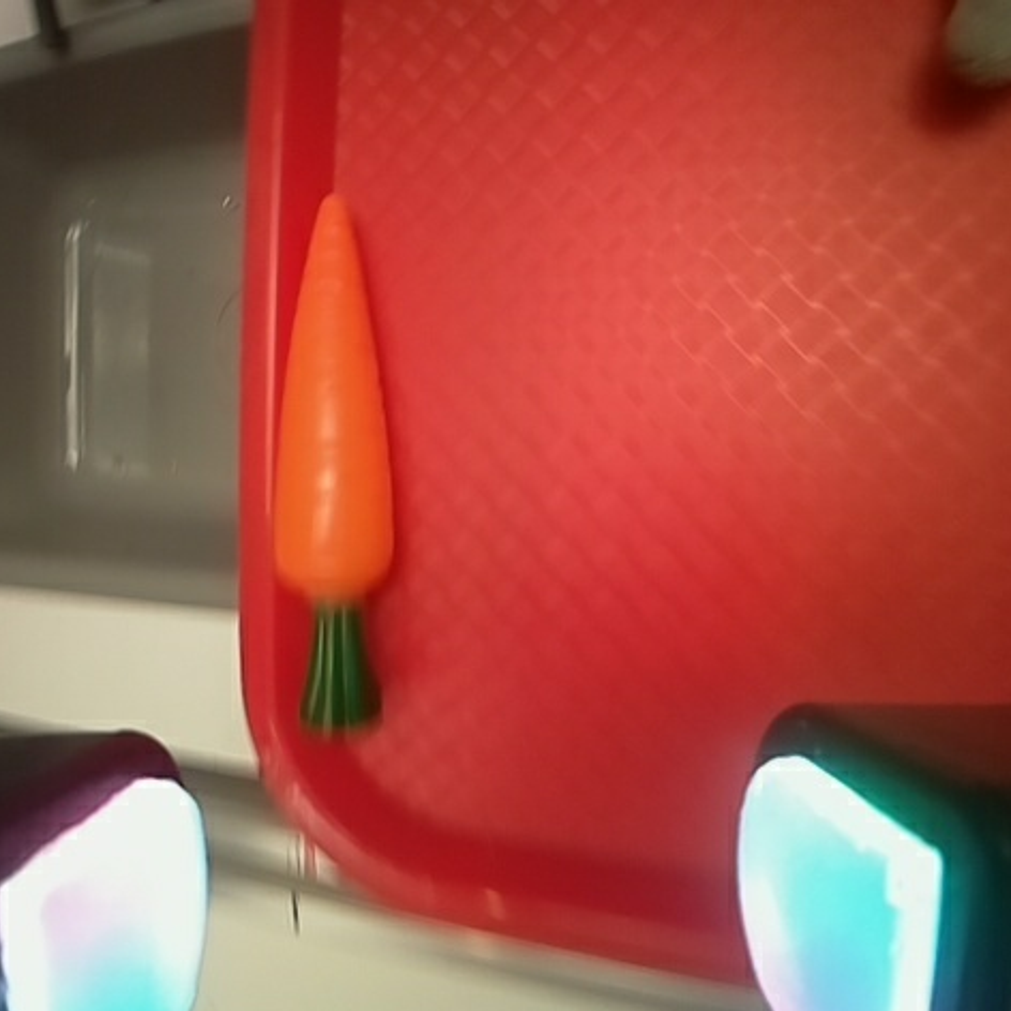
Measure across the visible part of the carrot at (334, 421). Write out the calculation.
Actual size: about 14.1 cm
Opposite edges: (334, 195), (334, 729)
Size in pixels = 729 - 195 = 534 px
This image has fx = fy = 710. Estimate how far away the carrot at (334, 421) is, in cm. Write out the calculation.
Distance = focal length * actual size / size in pixels = 710 * 14.1 / 534 = 18.7 cm
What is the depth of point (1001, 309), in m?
0.15
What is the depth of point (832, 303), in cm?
16.1
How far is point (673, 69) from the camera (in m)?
0.17
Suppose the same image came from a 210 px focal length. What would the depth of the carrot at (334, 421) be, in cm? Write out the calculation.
Distance = focal length * actual size / size in pixels = 210 * 14.1 / 534 = 5.5 cm
